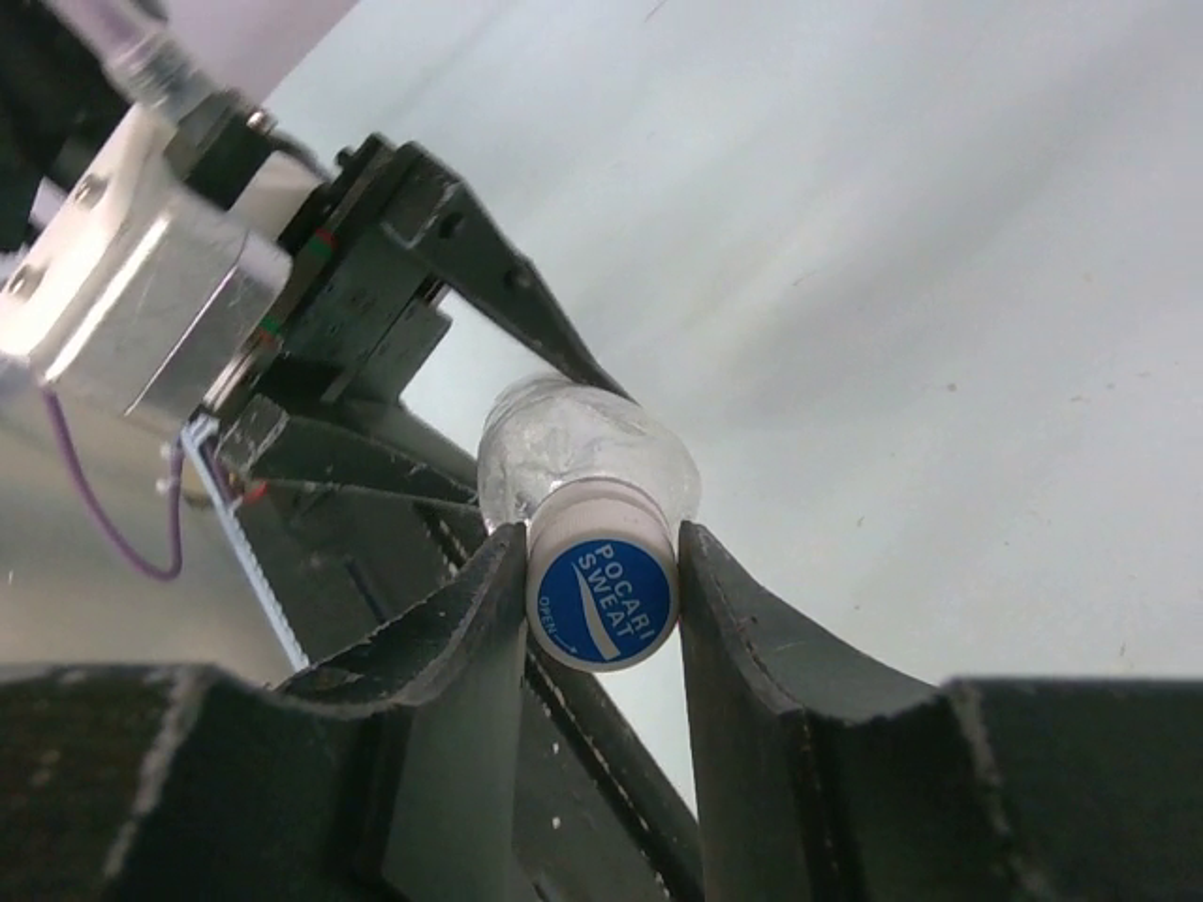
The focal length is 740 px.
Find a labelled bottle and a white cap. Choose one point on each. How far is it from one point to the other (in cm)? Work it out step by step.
Labelled bottle: at (540, 446), depth ≈ 18.8 cm
White cap: at (604, 602), depth ≈ 12.6 cm
Difference in the image plane ≈ 3.2 cm
Depth difference = 18.8 − 12.6 = 6.2 cm
Total distance = √(difference in the image plane² + depth difference²) = √(3.2² + 6.2²) = 7.0 cm
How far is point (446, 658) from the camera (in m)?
0.08
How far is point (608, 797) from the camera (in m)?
0.39
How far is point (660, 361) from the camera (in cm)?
44.0
